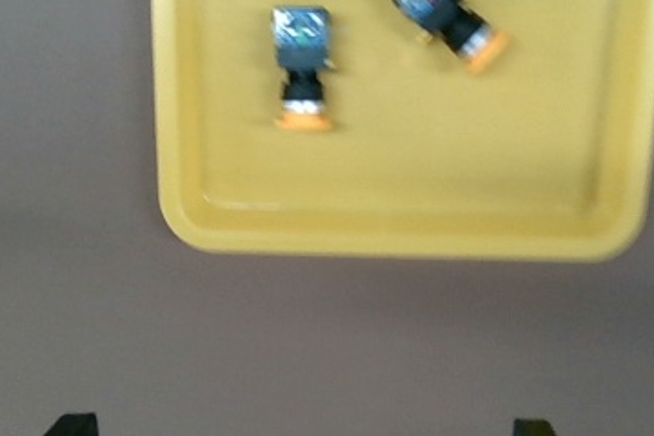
[request] The yellow tray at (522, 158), relative to the gripper: left side or right side?
[reply] Right
[request] camera view, up or down, to get the fingers pointed at the yellow tray
[reply] Up
[request] How far past the fingertips, in the pointing direction, is the yellow tray?
[reply] About 0.342 m
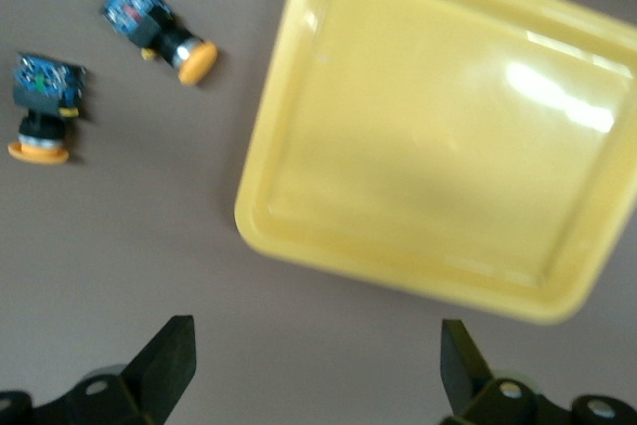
[request] The yellow tray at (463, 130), relative to the gripper: left side or right side?
[reply] Right
[request] camera view, up or down, to get the fingers pointed at the yellow tray
[reply] Up
[request] How far past the fingertips, in the pointing direction, is the yellow tray?
[reply] About 0.209 m
